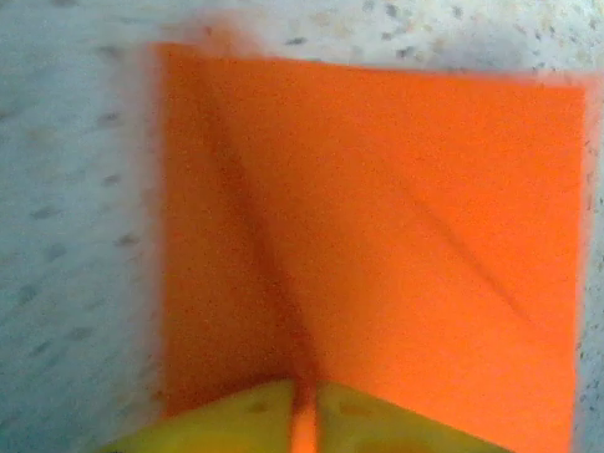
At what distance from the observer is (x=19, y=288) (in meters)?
0.07

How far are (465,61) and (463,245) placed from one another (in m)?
0.04

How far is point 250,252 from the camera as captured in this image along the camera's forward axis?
8.5 centimetres

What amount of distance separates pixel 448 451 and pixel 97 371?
0.172 feet

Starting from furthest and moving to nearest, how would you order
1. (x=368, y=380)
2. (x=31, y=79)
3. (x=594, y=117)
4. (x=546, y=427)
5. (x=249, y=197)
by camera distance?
(x=546, y=427) > (x=594, y=117) > (x=368, y=380) > (x=249, y=197) > (x=31, y=79)

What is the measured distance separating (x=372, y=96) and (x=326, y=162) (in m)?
0.02

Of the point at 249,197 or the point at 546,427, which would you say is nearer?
the point at 249,197

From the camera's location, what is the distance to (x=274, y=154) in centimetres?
8.4

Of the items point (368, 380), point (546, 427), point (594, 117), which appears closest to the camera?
point (368, 380)

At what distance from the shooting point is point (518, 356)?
0.476 feet

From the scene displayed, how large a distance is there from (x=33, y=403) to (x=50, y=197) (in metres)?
0.03

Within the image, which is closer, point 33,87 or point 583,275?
point 33,87

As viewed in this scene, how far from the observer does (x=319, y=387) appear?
8.5 cm

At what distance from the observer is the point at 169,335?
7.9 centimetres

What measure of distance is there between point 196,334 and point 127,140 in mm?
34

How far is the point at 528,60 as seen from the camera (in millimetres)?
121

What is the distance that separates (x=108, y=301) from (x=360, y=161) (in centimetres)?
5.2

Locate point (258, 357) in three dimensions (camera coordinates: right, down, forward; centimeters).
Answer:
(-0.8, 2.4, 9.0)

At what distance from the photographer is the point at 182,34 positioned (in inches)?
2.79

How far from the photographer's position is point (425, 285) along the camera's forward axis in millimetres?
114

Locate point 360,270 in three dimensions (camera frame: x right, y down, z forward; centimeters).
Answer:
(1.2, 0.9, 10.1)

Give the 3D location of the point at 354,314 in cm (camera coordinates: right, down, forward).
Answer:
(1.1, 1.9, 10.3)
